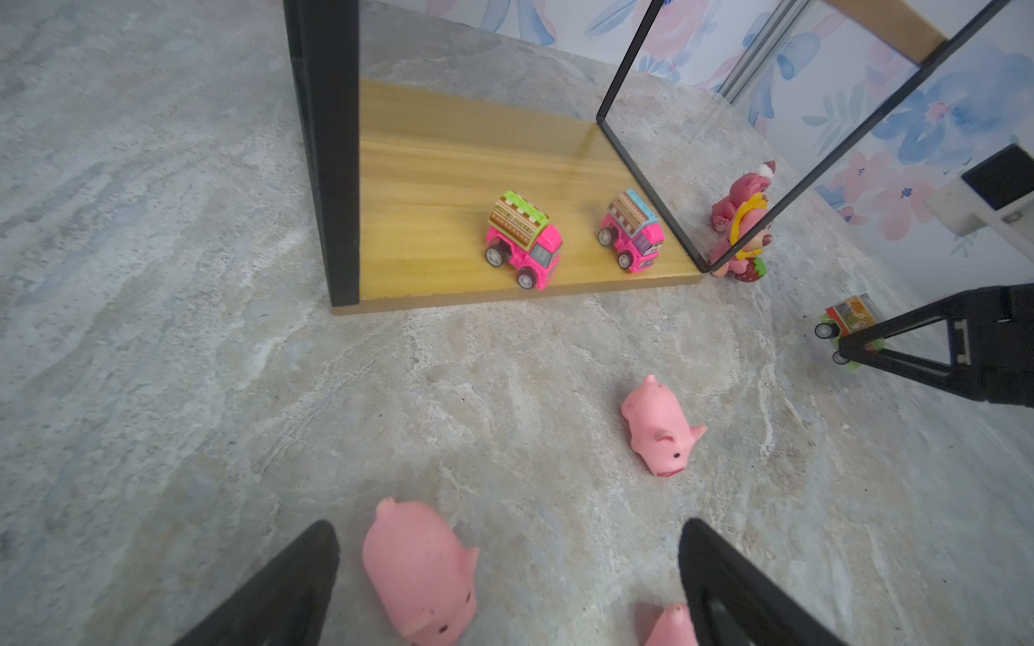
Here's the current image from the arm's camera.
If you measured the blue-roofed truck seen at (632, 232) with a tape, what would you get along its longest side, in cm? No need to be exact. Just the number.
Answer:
5
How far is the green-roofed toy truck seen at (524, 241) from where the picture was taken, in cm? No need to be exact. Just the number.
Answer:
21
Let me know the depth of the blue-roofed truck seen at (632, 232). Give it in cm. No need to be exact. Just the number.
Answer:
26
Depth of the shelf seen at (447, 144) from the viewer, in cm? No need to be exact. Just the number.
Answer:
28
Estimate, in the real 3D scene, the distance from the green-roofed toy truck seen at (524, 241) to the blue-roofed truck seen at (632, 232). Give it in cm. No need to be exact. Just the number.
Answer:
9
